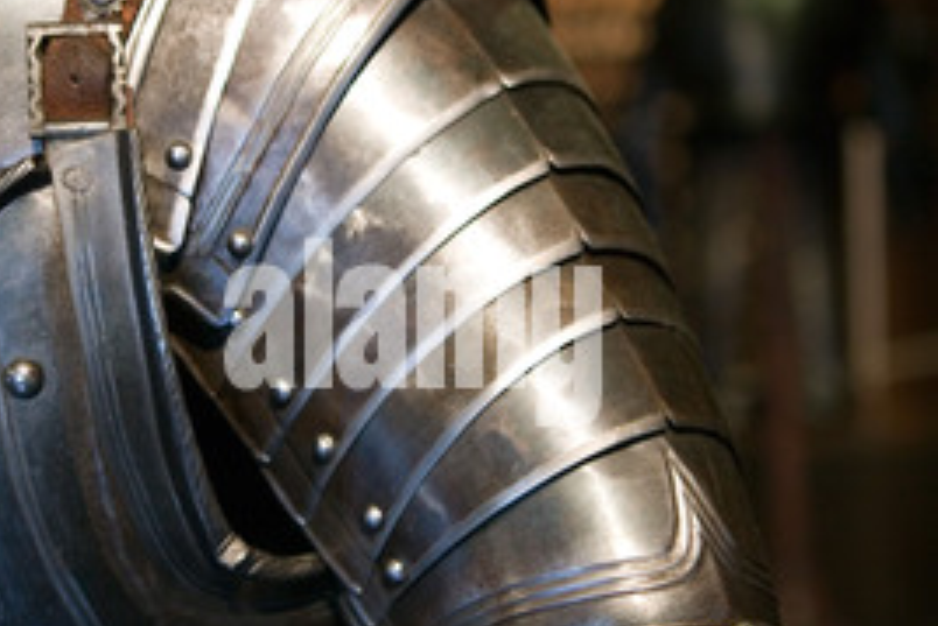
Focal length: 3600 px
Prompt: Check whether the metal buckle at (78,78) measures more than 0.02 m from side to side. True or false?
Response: true

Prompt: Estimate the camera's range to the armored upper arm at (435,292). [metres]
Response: I'd estimate 1.33 m.

